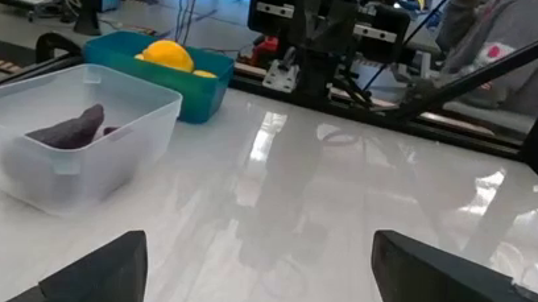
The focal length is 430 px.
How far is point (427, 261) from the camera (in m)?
0.085
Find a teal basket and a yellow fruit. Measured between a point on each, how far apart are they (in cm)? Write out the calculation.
Teal basket: at (110, 52), depth ≈ 53.6 cm
Yellow fruit: at (166, 53), depth ≈ 55.3 cm
Difference in the image plane ≈ 6.9 cm
Depth difference = 55.3 − 53.6 = 1.7 cm
Total distance = √(difference in the image plane² + depth difference²) = √(6.9² + 1.7²) = 7.1 cm
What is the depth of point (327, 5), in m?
0.498
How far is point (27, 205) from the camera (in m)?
0.353
